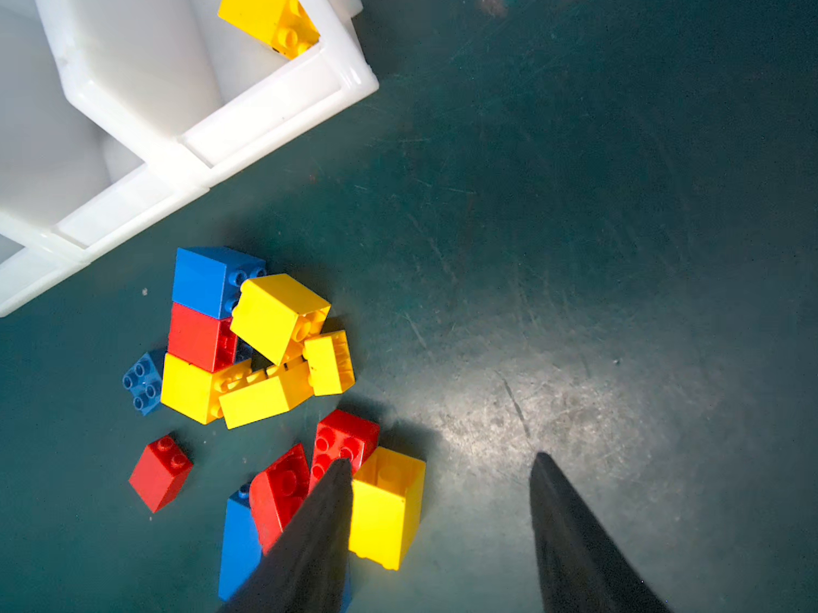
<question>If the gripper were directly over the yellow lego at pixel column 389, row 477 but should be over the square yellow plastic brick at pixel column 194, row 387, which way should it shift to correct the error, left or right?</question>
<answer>left</answer>
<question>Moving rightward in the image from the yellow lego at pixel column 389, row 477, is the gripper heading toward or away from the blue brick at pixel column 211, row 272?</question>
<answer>away from</answer>
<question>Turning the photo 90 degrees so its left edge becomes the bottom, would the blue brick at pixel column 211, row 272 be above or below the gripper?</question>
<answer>below</answer>
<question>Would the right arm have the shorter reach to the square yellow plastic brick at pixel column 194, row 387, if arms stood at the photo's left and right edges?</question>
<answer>no</answer>
